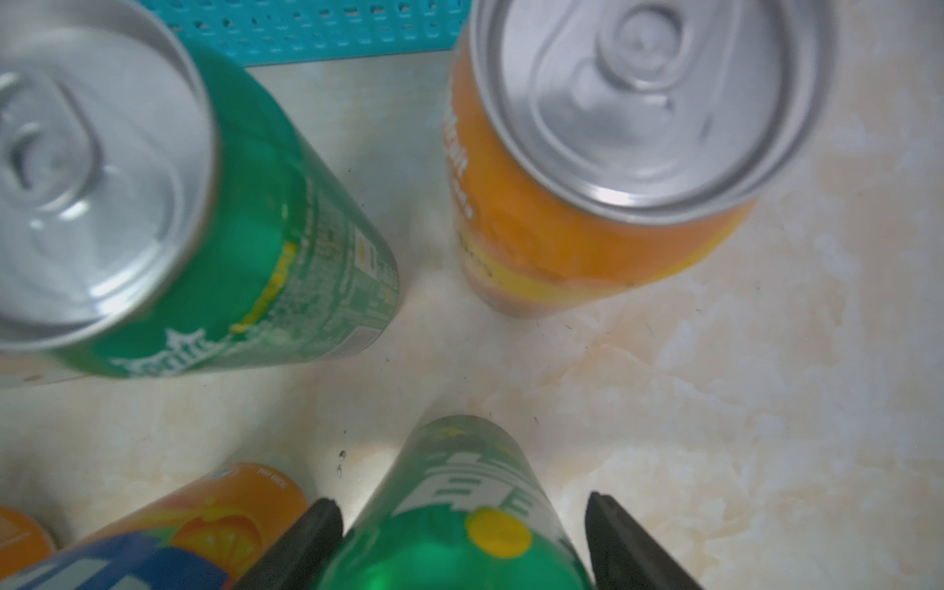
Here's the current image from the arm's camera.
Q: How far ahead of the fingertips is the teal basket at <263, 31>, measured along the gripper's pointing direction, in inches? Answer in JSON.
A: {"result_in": 4.4}
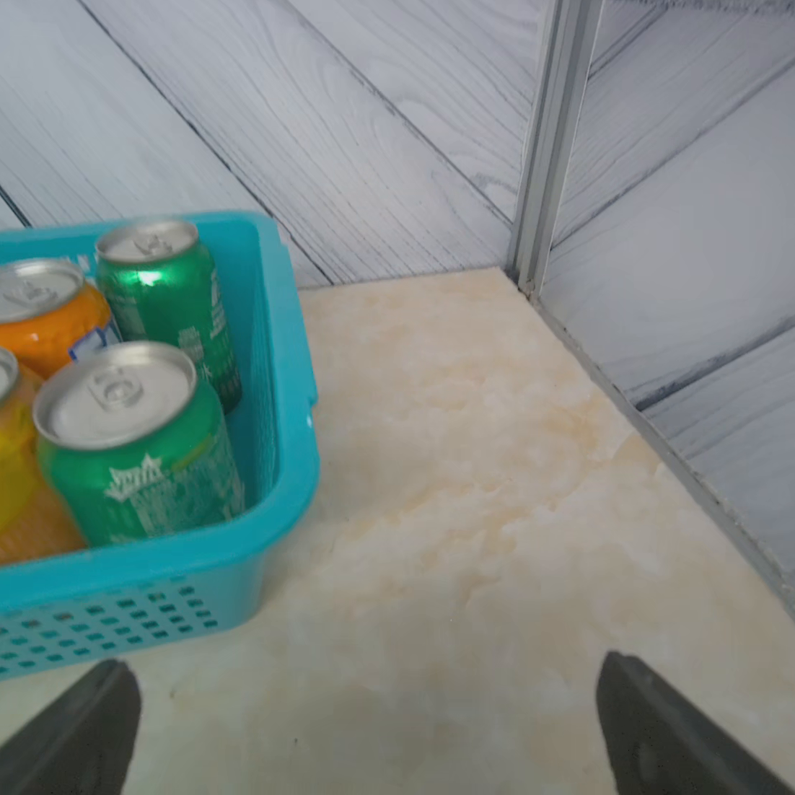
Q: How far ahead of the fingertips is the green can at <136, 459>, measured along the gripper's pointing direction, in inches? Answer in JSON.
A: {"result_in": 2.7}
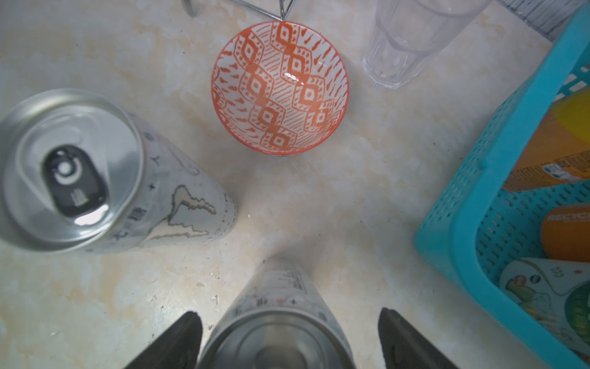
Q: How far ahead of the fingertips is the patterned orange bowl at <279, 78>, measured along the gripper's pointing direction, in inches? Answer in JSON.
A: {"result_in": 6.8}
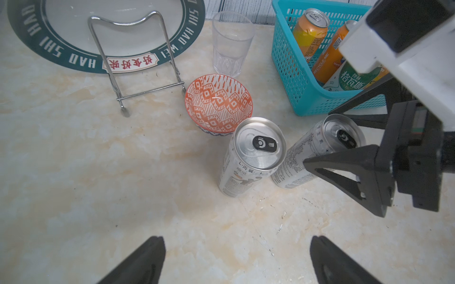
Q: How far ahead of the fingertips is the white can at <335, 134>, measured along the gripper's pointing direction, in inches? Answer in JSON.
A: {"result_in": 4.0}
